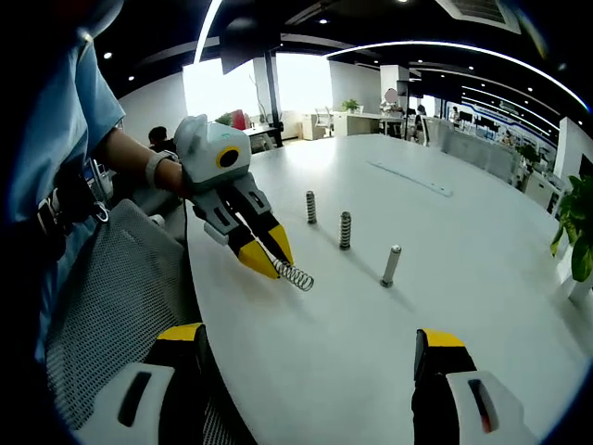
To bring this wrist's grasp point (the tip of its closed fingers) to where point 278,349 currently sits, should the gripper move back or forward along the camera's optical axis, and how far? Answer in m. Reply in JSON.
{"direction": "forward", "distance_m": 0.049}

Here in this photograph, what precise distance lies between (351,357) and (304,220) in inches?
9.75

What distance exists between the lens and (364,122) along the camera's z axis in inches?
124.74

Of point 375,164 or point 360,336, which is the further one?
point 375,164

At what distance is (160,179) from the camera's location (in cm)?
20.4

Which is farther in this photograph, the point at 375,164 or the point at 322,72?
the point at 322,72

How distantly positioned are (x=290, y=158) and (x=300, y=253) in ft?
1.649

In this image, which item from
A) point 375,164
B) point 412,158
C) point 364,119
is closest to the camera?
point 375,164

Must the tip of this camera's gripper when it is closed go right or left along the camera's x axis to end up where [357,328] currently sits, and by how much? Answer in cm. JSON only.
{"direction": "right", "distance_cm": 5.1}

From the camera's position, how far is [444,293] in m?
0.203

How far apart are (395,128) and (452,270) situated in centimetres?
386.9

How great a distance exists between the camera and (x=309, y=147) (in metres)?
0.806

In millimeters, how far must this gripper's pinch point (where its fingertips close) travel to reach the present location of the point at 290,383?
81

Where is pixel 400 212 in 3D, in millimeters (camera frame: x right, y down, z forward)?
(187, -46, 354)

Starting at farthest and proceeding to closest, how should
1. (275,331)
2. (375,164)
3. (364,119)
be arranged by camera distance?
1. (364,119)
2. (375,164)
3. (275,331)

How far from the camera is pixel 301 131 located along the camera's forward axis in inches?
169.10

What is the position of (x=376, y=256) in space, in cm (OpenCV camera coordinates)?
(10.2, 2.9, 26.9)

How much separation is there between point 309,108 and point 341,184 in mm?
4566

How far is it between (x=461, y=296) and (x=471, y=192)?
431 mm

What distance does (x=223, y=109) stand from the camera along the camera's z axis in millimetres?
3266

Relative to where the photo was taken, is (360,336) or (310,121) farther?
(310,121)

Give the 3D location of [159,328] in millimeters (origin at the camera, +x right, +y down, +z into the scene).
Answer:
(-179, 113, 171)

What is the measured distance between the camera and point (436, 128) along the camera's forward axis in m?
1.212

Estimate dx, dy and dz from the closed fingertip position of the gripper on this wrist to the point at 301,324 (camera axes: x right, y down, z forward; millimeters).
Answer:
(-9, 33, 73)

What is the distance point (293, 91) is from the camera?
11.904ft

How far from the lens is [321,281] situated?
0.243m

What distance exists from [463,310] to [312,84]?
5.034 m
